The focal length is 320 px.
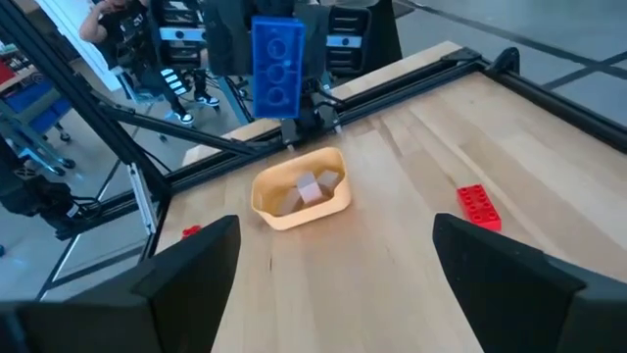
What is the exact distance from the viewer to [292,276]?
0.431 meters

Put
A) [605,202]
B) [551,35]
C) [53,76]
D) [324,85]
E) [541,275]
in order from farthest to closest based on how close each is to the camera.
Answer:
[551,35], [324,85], [53,76], [605,202], [541,275]

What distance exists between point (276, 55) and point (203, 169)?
57.1 centimetres

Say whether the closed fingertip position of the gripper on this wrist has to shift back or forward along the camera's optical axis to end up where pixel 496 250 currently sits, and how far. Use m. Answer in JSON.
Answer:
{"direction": "back", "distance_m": 0.032}

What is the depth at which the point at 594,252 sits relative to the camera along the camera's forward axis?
32.0 cm

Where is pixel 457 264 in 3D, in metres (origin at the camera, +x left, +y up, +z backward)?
(-0.043, -0.027, -0.094)

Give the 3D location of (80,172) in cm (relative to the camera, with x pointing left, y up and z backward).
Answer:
(241.8, 2.3, -328.5)

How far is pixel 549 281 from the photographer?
6.3 cm

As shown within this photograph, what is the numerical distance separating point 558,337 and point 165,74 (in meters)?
2.056

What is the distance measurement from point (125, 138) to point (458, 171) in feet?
1.994

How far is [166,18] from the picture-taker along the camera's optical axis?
0.252 metres

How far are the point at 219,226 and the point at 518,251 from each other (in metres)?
0.079

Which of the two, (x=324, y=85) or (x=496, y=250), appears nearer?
(x=496, y=250)

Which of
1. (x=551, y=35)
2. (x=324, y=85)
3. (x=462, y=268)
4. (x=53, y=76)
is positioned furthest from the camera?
(x=551, y=35)

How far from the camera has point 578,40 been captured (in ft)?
6.726

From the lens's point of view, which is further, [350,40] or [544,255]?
[350,40]

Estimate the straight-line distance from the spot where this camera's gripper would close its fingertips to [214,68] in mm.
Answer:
200

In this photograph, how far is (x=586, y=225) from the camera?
343 millimetres

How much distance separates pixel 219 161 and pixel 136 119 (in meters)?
0.185

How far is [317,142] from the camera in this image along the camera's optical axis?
2.152 feet

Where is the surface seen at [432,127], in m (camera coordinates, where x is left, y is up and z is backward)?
(-0.214, 0.082, -0.561)

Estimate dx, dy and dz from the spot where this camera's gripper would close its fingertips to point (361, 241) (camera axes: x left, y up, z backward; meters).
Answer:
(-0.058, -0.073, -0.324)

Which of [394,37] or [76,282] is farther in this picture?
[394,37]

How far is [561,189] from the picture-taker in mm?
384

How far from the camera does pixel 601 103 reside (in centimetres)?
158.8

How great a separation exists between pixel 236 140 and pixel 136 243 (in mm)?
1803

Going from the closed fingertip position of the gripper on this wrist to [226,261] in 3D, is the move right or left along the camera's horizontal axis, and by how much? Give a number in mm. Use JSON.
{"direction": "left", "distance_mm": 35}
